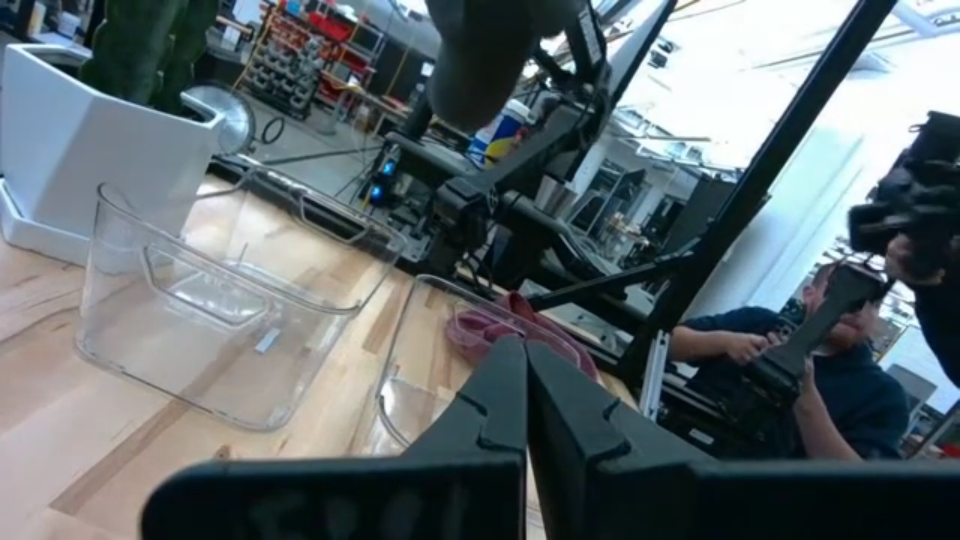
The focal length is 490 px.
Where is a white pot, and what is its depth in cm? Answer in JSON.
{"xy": [84, 140], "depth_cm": 35.4}
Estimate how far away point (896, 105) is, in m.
3.476
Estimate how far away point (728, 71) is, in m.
3.861
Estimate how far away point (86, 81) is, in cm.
36.1
